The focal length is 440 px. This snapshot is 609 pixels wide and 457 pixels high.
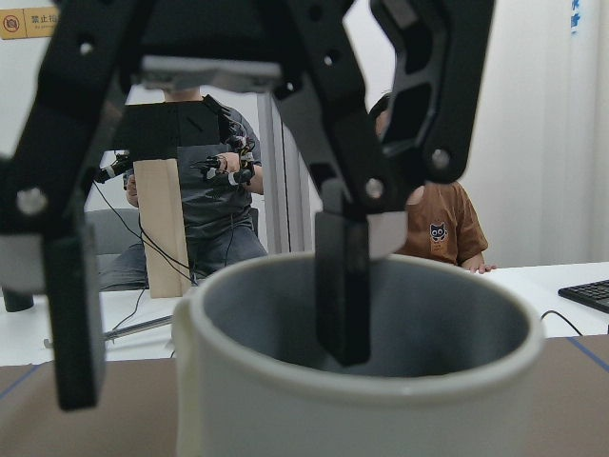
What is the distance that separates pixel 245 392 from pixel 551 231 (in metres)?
2.832

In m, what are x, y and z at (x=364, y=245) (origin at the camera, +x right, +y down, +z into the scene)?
(0.016, 0.005, 0.122)

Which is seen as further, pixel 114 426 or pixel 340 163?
pixel 114 426

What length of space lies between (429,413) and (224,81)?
9.2 centimetres

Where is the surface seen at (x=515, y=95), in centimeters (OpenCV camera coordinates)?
(117.2, -73.5, 245.8)

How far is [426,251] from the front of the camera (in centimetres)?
153.1

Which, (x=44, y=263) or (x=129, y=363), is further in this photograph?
(x=129, y=363)

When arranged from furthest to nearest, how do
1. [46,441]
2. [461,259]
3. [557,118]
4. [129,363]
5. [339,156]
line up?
[557,118] → [461,259] → [129,363] → [46,441] → [339,156]

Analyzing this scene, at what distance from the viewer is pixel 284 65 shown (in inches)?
4.37

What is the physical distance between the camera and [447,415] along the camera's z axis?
0.082 meters

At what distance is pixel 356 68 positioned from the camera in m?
0.109

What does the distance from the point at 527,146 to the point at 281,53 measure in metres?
2.745

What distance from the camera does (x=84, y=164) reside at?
98 millimetres

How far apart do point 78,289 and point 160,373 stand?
1.876 feet

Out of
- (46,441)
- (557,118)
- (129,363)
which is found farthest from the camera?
(557,118)

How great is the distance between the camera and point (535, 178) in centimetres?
253.9

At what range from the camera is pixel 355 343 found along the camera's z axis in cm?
12.0

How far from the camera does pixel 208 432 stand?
0.329 ft

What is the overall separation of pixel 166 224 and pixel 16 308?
485 mm

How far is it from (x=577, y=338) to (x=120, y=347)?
864 millimetres

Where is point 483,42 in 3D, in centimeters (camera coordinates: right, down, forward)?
(4.7, -4.9, 11.7)

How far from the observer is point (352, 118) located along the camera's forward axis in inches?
4.37

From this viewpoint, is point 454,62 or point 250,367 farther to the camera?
point 454,62
